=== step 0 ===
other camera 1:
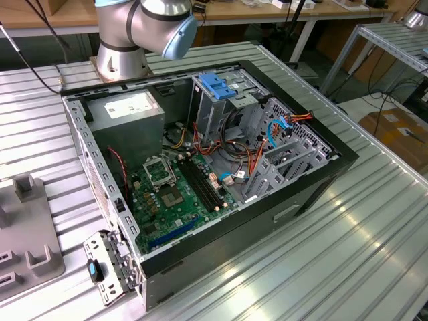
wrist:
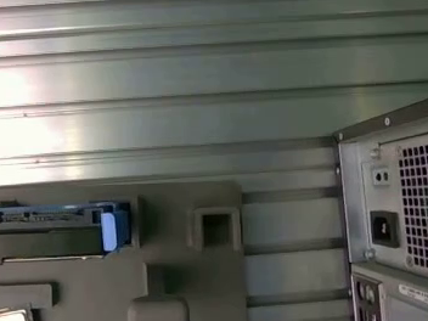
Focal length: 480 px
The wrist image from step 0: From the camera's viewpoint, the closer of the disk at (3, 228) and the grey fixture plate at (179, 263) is the disk.
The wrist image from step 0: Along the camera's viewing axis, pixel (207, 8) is 0.385m out.
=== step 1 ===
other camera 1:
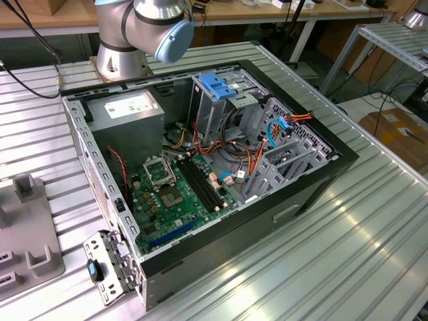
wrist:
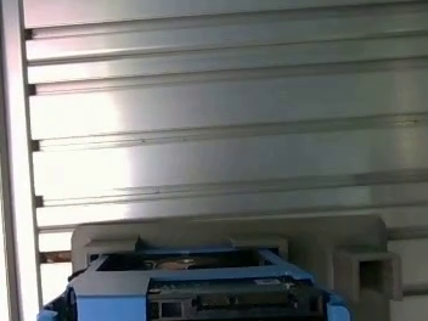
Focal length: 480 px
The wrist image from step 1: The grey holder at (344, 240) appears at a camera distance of 0.341m.
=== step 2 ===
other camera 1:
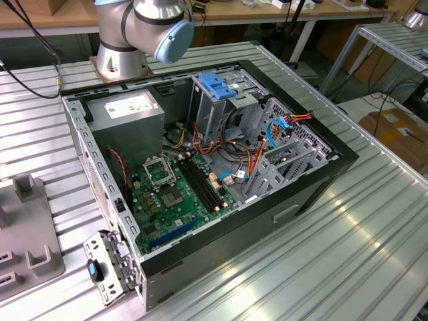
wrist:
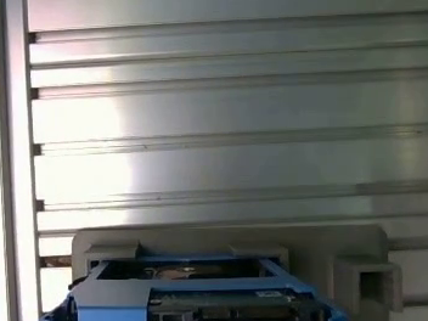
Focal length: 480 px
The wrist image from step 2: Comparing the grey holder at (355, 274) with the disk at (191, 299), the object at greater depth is the grey holder.
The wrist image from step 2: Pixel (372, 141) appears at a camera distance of 0.350m.
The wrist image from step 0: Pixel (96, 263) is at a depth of 0.351m.
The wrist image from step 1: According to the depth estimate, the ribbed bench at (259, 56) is 0.345m from the camera.
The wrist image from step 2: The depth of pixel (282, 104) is 0.345m.
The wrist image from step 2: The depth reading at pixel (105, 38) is 0.335m.
